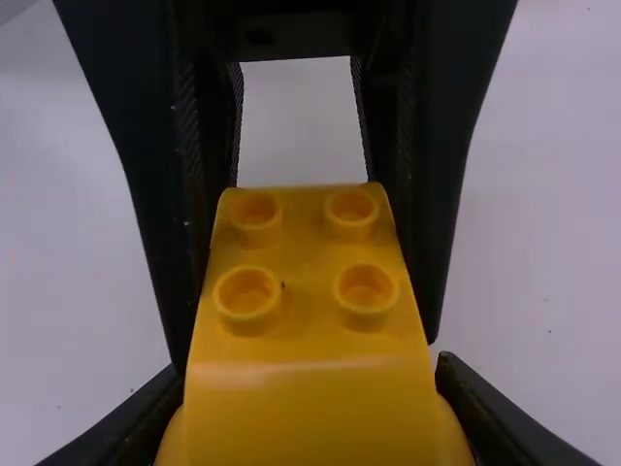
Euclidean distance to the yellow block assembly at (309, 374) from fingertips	5 centimeters
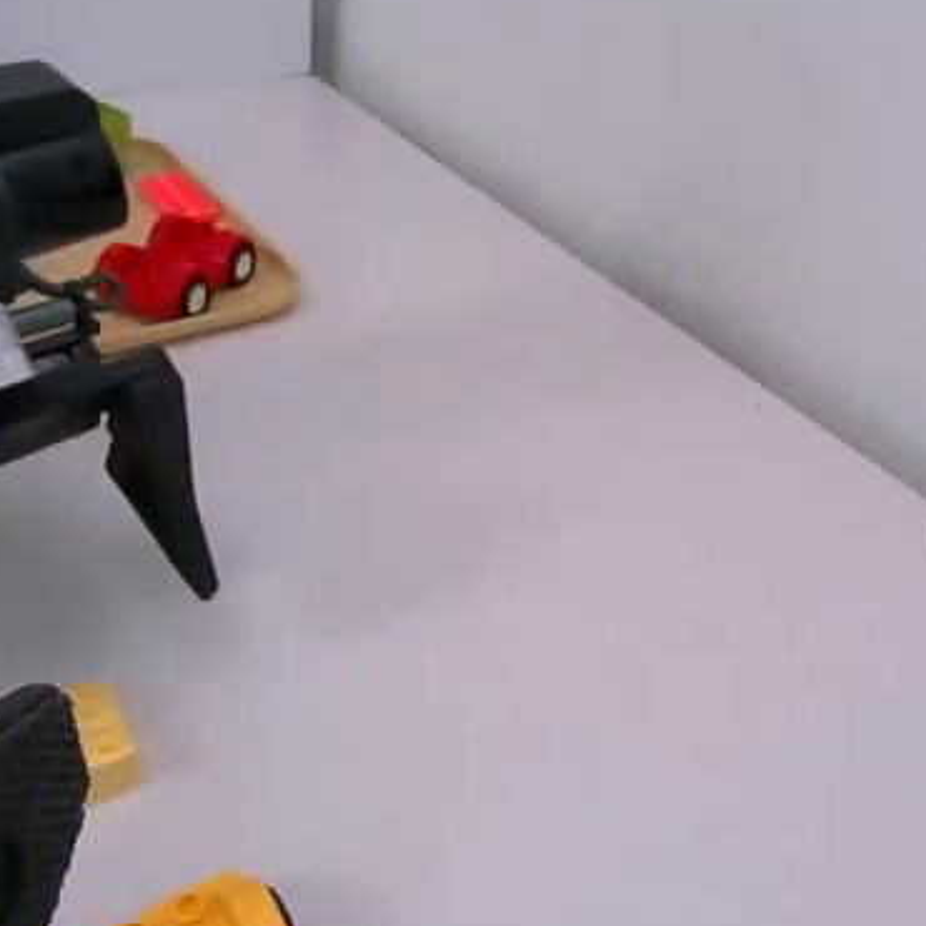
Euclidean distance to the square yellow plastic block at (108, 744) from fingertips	29 centimeters
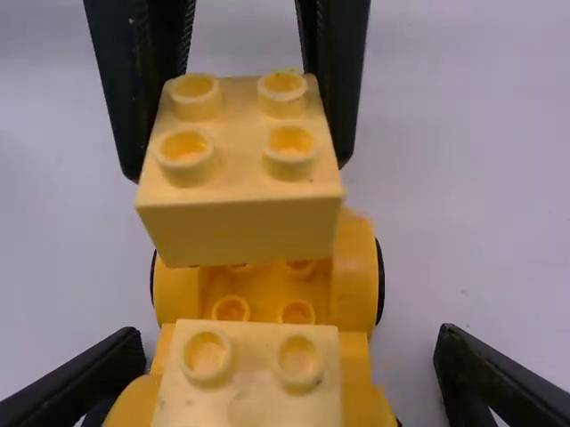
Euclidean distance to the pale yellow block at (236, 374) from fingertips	4 centimeters
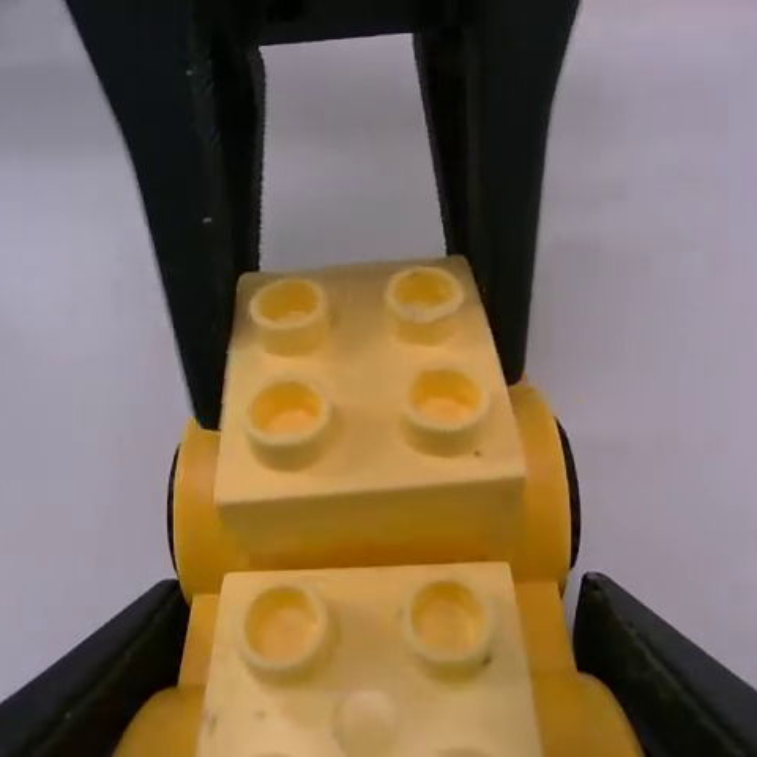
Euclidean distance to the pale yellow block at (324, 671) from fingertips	4 centimeters
